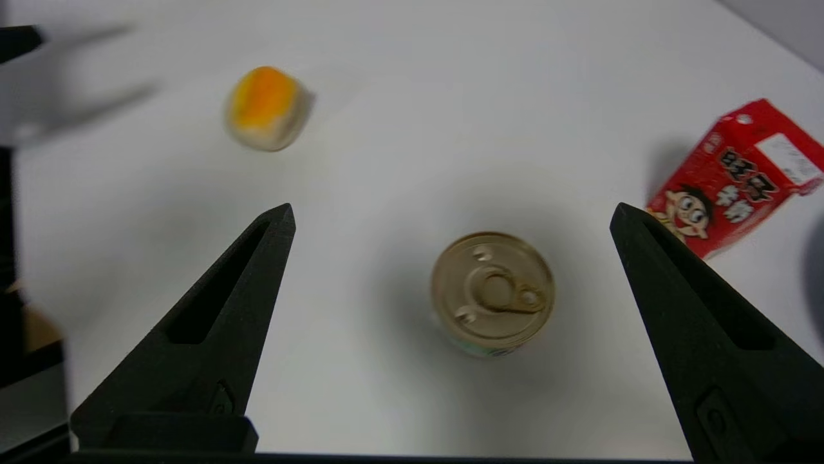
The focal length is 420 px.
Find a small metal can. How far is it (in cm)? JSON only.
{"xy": [493, 284], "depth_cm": 22.4}
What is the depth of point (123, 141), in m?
0.333
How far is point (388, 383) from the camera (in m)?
0.236
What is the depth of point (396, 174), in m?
0.305
